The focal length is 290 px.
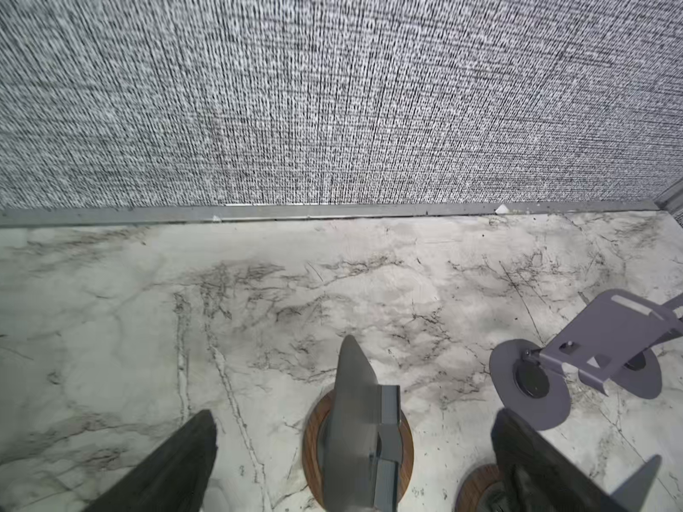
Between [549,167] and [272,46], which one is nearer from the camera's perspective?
[272,46]

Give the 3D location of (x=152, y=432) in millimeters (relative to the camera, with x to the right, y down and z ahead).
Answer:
(-147, 129, 227)

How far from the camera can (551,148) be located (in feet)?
1.317

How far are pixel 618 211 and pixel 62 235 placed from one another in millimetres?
773

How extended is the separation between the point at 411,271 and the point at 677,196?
0.568 metres

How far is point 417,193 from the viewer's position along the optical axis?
42.3 cm

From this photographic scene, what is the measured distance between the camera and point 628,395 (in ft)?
0.960

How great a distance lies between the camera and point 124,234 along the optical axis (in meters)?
0.317

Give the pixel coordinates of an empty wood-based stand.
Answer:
[357, 426]

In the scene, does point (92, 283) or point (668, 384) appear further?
point (668, 384)

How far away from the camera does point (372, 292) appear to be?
1.049ft

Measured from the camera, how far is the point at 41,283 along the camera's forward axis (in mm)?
278

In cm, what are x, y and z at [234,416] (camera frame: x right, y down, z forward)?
(-8.8, 12.5, 23.9)

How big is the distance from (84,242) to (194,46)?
0.213 meters

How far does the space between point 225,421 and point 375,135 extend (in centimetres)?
31.7

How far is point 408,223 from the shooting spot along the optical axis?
1.258 ft

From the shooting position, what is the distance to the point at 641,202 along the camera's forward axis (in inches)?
20.11
